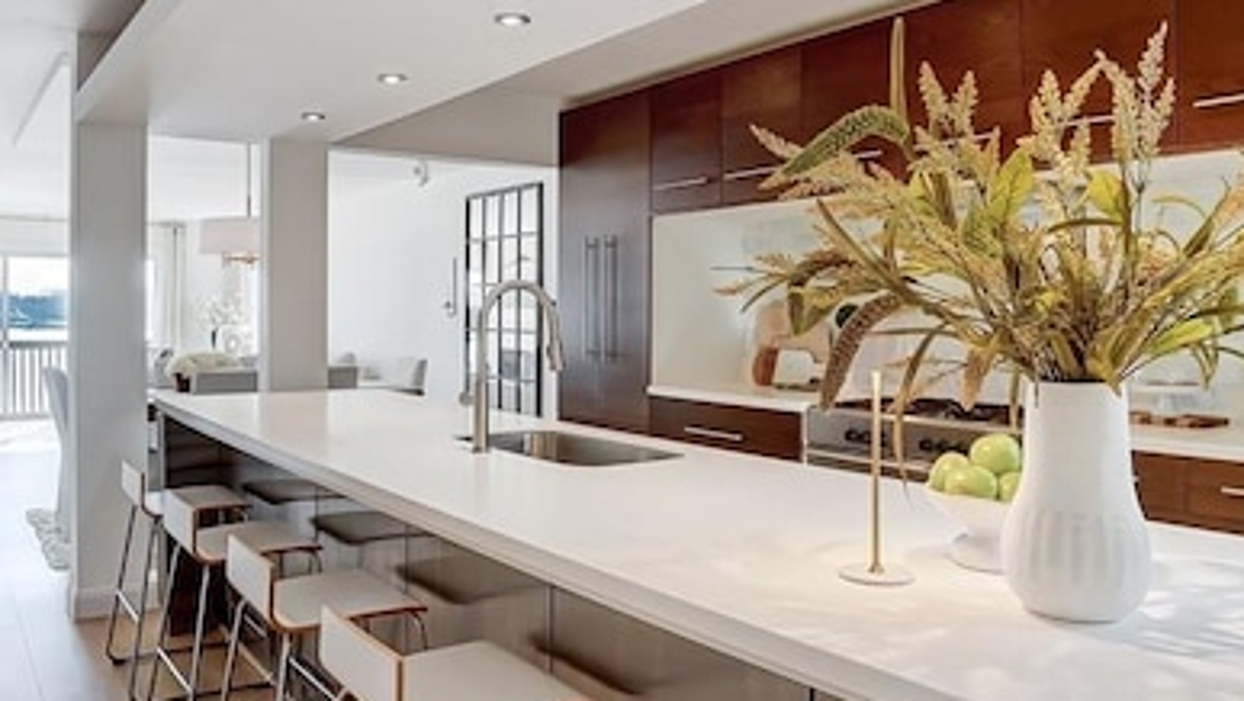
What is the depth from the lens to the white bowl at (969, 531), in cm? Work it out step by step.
Edges: (969, 496), (969, 568)
Real size across the view ~ 10.7 cm
Size in pixels = 568 - 496 = 72 px
Focal length ~ 1010 px
Depth = focal length * real size / size in pixels = 1010 * 10.7 / 72 = 150.1 cm
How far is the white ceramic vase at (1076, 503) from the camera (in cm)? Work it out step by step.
Edges: (1076, 383), (1074, 623)
Real size across the view ~ 28.9 cm
Size in pixels = sqrt((1076 - 1074)**2 + (623 - 383)**2) = 240 px
Depth = focal length * real size / size in pixels = 1010 * 28.9 / 240 = 121.6 cm
